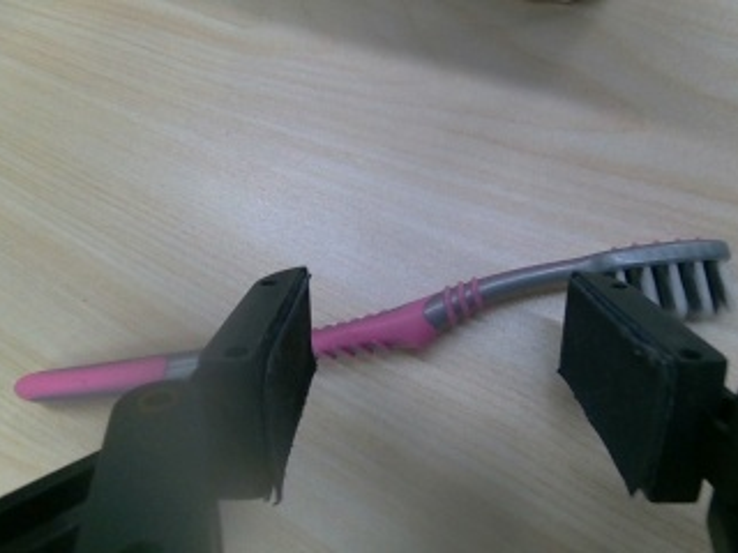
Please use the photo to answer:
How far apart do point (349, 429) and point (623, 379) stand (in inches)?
2.90

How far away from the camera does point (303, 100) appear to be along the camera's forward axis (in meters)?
0.158

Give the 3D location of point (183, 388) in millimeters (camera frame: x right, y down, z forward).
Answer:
(-26, 16, 71)

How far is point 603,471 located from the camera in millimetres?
112

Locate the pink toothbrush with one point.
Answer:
[390, 332]

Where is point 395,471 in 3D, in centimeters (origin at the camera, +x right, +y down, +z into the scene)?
(0.7, 4.8, 12.3)

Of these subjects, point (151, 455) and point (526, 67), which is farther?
point (526, 67)

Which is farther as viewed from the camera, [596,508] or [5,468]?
[5,468]

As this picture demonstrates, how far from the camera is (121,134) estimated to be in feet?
0.563

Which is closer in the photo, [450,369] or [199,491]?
[199,491]

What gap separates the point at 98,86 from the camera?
0.180 m

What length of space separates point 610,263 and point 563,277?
0.078 ft

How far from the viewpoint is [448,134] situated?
144 millimetres

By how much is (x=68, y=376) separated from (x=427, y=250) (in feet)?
0.340

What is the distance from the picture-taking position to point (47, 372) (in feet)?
0.470

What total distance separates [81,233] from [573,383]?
153 millimetres

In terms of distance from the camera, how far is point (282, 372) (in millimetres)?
81

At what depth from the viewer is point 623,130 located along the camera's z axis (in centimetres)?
13.2
